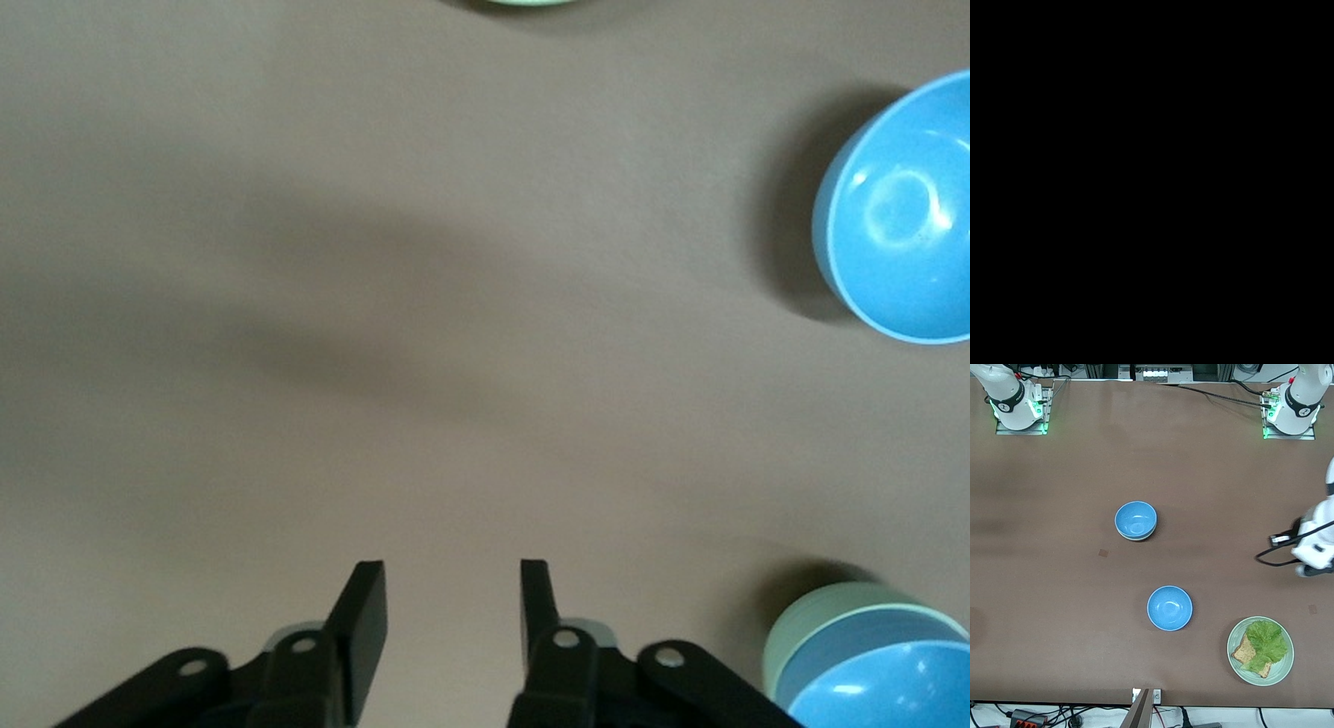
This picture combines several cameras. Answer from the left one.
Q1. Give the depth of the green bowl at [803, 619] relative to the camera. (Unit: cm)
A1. The camera is 38.6 centimetres from the green bowl at [803, 619].

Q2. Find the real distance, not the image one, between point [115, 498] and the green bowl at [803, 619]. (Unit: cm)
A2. They're about 47.1 centimetres apart.

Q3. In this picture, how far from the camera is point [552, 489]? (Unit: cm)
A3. About 40.0 centimetres.

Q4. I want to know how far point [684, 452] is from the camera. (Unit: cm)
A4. 39.2 centimetres.

